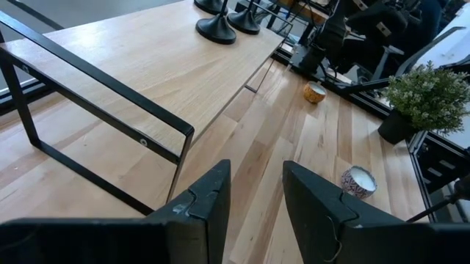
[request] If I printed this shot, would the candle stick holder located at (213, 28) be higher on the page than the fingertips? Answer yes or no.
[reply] yes
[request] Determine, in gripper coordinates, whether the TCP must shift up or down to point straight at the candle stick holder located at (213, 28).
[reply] up
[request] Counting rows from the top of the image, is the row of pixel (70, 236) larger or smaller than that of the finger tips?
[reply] larger
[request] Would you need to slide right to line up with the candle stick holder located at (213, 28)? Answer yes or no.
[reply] no
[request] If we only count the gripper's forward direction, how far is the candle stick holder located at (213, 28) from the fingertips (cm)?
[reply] approximately 31.8 cm
